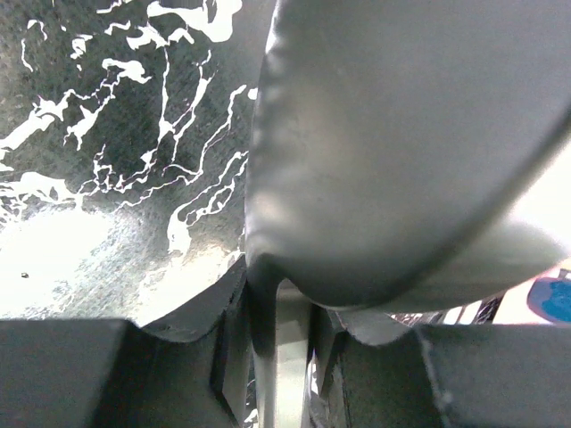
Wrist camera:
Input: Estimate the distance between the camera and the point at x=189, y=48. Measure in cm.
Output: 20.2 centimeters
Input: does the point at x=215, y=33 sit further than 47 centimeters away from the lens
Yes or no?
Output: No
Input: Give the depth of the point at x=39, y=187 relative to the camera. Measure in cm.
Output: 18.0 centimeters
